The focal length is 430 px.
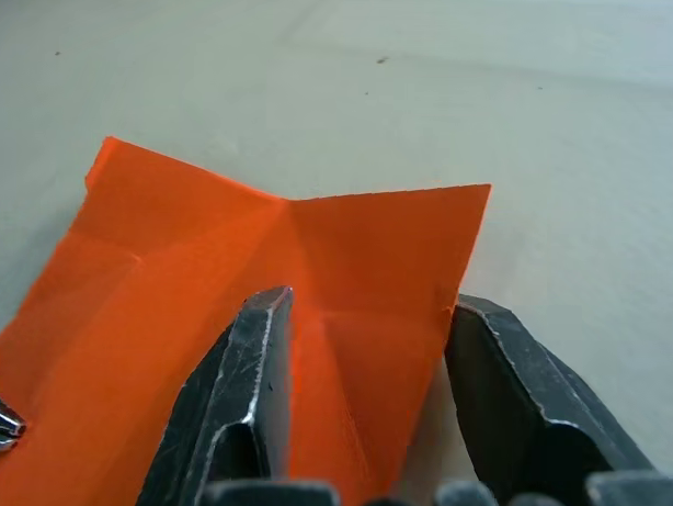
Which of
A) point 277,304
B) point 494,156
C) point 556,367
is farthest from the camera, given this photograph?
point 494,156

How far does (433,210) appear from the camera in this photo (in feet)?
0.37

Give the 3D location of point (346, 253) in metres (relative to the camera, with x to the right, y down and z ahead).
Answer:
(0.003, 0.000, 0.118)

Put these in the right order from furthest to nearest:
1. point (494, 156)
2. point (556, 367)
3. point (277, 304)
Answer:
point (494, 156) → point (277, 304) → point (556, 367)

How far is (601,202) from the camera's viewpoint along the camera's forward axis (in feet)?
0.39

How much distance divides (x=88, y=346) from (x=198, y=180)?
6.3 centimetres

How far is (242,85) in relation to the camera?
0.635 ft

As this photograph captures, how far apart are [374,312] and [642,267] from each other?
0.07 meters

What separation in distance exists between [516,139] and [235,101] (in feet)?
0.39

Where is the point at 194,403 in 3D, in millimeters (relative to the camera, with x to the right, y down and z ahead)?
(-21, 23, 65)

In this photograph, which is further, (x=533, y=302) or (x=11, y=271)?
(x=11, y=271)

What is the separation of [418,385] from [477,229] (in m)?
0.04

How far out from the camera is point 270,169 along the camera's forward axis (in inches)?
6.00

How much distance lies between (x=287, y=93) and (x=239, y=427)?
0.499ft

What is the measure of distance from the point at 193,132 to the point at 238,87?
3.2 centimetres

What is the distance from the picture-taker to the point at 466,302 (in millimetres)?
90

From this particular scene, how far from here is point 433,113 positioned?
0.502ft

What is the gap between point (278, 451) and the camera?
0.07 meters

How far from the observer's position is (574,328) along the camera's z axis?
0.10 meters

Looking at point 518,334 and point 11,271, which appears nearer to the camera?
point 518,334

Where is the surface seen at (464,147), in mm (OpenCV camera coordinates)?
(42, -35, 140)

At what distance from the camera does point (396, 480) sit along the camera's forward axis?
8.7 cm

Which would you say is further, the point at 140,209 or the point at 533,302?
the point at 140,209
